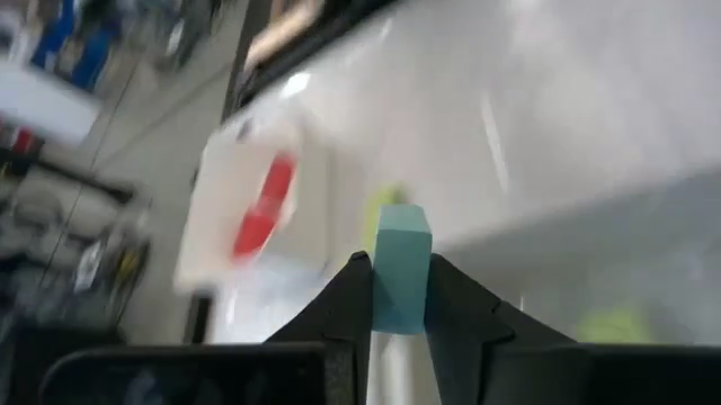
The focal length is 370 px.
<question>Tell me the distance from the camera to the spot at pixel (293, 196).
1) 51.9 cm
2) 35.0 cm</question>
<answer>2</answer>
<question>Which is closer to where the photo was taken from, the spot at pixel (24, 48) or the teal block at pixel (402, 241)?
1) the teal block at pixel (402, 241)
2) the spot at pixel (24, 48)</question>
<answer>1</answer>
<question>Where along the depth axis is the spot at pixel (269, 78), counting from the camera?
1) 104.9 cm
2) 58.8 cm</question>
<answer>2</answer>
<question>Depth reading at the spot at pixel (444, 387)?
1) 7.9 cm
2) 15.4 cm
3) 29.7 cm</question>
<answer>1</answer>
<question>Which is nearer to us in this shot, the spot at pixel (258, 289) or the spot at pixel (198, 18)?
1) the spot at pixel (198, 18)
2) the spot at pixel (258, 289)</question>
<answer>2</answer>
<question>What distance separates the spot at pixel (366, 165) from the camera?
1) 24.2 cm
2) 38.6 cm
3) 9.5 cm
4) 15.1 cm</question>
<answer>2</answer>
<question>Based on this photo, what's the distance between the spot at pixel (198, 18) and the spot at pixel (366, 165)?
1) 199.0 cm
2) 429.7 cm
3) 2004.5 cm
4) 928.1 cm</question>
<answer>2</answer>
